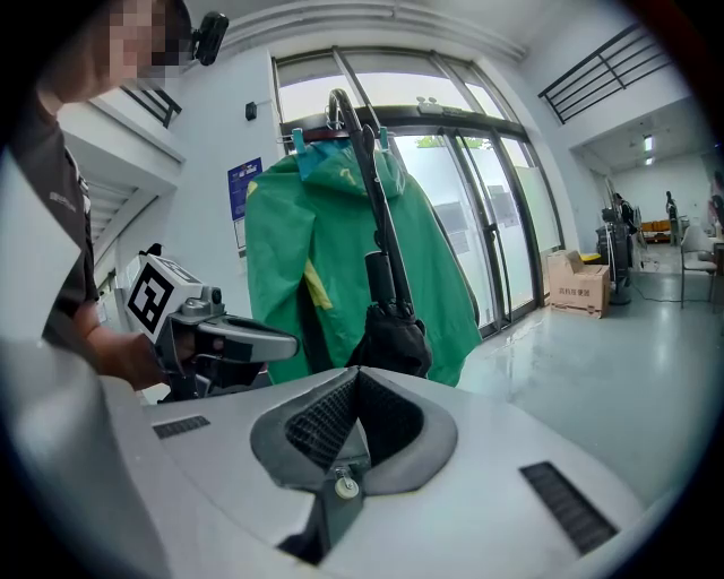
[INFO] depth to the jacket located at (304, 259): 28.9 cm
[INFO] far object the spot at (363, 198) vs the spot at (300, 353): the spot at (363, 198)
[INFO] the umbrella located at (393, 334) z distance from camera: 19.3 cm
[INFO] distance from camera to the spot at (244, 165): 104.6 cm
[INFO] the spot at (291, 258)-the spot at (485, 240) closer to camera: the spot at (291, 258)
